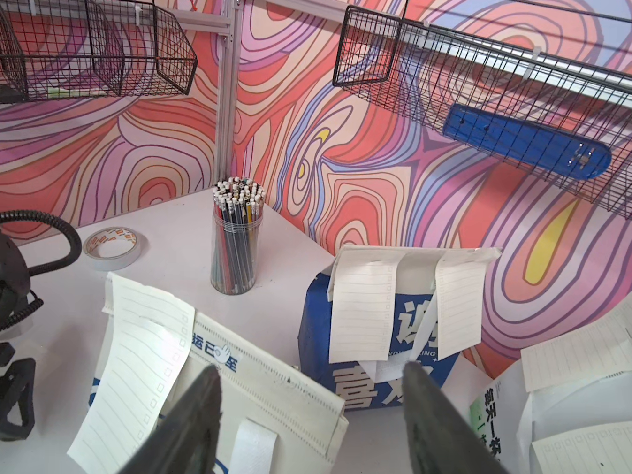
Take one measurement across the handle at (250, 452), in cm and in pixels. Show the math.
Physical size ≈ 2.6 cm
Endpoints: (233, 449), (272, 457)
Size in pixels = √((272 − 233)² + (457 − 449)²) = 40 px
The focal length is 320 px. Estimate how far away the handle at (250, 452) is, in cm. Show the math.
Depth = focal length × physical size / size in pixels = 320 × 2.6 / 40 = 20.8 cm
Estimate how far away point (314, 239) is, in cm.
77.9
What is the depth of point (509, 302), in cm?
52.9
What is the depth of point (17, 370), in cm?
32.5
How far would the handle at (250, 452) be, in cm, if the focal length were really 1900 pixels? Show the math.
Depth = focal length × physical size / size in pixels = 1900 × 2.6 / 40 = 123.5 cm
